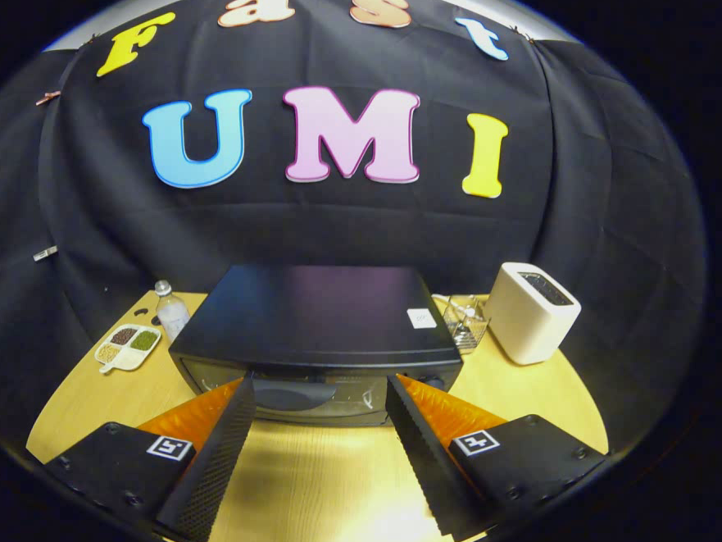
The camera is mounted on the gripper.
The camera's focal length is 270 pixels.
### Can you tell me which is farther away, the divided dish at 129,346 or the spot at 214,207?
spot at 214,207

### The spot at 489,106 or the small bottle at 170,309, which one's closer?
small bottle at 170,309

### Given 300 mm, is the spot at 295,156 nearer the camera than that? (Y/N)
N

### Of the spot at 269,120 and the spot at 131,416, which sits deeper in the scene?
spot at 269,120

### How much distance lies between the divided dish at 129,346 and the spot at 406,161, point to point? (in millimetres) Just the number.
880

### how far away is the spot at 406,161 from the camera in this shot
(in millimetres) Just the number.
706

